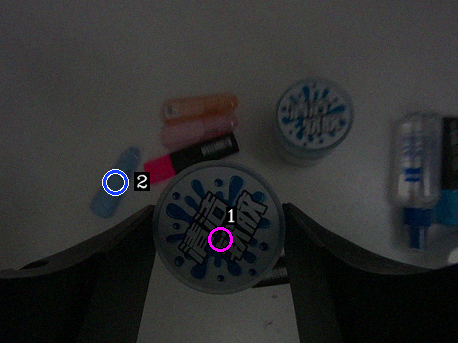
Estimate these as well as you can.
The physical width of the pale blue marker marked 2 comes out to 25 millimetres.
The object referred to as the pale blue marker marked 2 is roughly 86 millimetres long.
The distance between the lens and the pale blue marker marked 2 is 313 millimetres.
